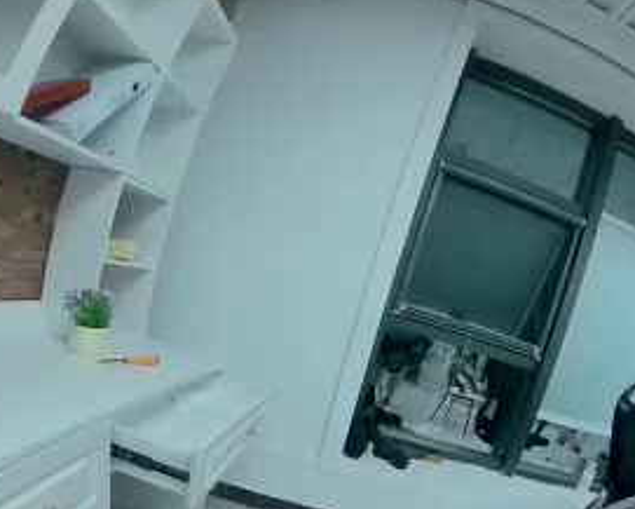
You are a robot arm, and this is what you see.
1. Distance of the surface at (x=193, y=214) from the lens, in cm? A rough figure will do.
Maybe 167 centimetres.
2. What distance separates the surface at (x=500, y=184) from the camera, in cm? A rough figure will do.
The surface at (x=500, y=184) sits about 177 centimetres away.
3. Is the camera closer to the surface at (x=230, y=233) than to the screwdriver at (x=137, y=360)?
no
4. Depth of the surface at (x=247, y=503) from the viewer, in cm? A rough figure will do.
Roughly 144 centimetres.
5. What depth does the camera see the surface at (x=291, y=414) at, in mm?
It's 1478 millimetres away.
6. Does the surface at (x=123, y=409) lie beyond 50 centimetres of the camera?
yes
